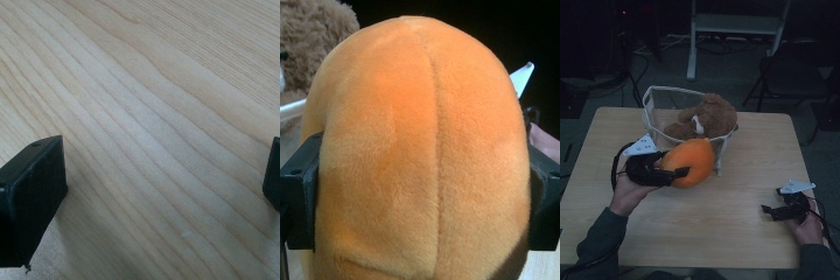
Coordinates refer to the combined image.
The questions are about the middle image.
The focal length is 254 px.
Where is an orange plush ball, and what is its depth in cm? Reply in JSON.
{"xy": [417, 152], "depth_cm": 6.3}
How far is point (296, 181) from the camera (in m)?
0.069
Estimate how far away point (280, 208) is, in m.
0.070
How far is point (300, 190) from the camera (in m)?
0.069
